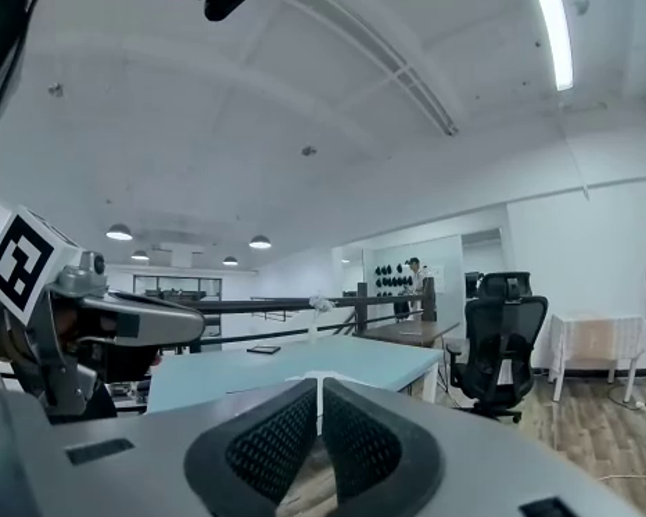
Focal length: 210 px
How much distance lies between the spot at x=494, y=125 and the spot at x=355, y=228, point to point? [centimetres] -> 296.1 cm
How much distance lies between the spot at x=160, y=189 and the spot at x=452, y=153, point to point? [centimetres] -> 588.9 cm
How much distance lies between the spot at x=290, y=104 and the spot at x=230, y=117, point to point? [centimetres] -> 95.9 cm
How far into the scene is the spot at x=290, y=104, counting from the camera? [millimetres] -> 2683 mm
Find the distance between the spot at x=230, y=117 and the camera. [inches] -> 110.8 in
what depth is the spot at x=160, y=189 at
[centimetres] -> 408.7 cm
